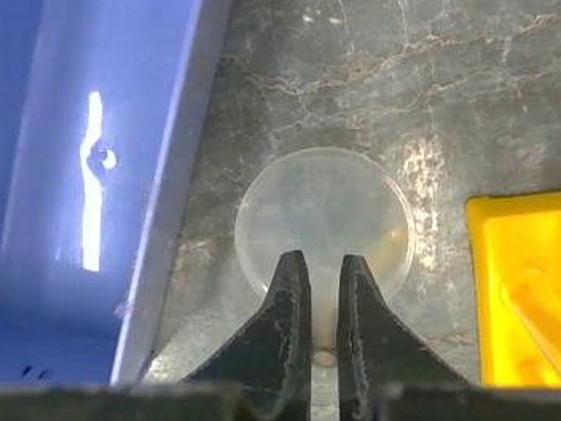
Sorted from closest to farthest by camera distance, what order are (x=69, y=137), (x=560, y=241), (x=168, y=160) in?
1. (x=168, y=160)
2. (x=560, y=241)
3. (x=69, y=137)

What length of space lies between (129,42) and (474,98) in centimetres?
13.7

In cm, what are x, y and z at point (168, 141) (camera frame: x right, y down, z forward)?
(-3.2, -2.0, 18.2)

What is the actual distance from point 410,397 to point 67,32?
245 millimetres

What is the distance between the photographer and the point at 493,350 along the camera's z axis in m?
0.25

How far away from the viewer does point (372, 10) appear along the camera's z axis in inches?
9.30

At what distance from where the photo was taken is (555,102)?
23.7 cm

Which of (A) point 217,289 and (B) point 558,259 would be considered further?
(A) point 217,289

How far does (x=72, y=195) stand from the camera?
26.3cm

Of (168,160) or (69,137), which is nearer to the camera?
(168,160)

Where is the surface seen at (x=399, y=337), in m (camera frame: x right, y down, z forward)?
(0.018, 0.019, 0.094)

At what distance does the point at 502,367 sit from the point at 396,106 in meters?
0.11

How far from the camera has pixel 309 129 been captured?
24.9 cm

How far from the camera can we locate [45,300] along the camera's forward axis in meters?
0.27

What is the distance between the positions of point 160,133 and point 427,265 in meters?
0.12

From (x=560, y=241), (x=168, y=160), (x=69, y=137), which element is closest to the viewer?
(x=168, y=160)

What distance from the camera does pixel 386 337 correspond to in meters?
0.09

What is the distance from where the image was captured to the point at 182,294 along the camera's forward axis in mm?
269

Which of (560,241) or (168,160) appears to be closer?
(168,160)

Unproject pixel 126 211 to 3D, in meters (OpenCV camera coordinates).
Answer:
(-0.062, 0.000, 0.262)

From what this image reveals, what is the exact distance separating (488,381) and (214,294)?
0.12 metres

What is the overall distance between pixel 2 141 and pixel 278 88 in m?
0.11

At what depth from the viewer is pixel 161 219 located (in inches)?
8.11
